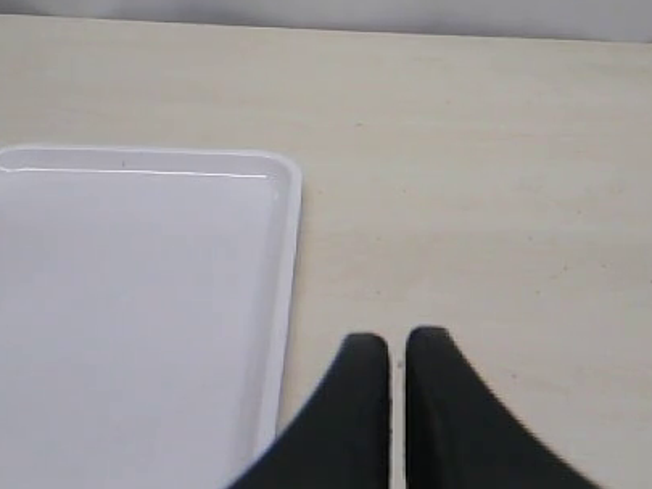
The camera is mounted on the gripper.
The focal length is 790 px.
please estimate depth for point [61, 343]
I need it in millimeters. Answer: 393mm
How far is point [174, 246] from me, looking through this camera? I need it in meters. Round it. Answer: 0.45m
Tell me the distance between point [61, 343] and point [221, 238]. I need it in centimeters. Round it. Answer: 10cm
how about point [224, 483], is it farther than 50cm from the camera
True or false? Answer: false
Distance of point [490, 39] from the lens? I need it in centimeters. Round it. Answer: 68cm
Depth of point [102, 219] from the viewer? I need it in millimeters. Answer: 470mm
